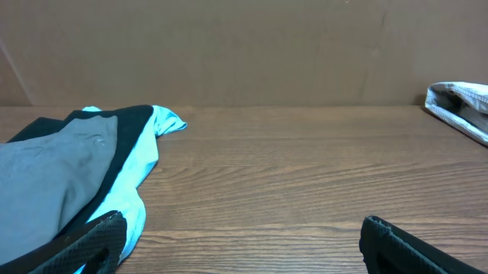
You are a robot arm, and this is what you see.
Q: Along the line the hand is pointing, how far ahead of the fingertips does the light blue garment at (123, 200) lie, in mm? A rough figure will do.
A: Roughly 178 millimeters
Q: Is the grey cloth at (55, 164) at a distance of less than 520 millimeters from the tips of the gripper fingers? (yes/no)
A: Yes
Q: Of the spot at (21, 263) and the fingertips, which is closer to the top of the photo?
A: The fingertips
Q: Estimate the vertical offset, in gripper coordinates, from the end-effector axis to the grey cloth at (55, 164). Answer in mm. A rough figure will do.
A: Down by 94 millimeters
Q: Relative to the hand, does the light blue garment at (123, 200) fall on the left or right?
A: Left
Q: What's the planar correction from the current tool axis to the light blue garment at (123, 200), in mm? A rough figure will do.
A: Left by 157 millimeters, then down by 140 millimeters
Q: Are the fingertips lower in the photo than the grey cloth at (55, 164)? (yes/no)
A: Yes
